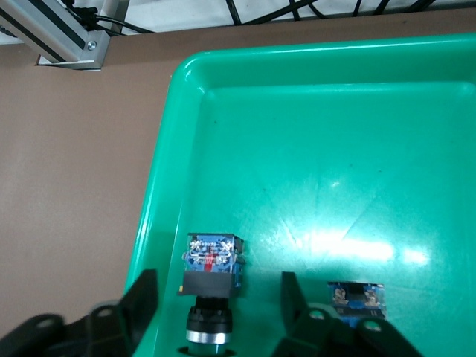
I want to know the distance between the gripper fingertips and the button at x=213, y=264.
2.2 centimeters
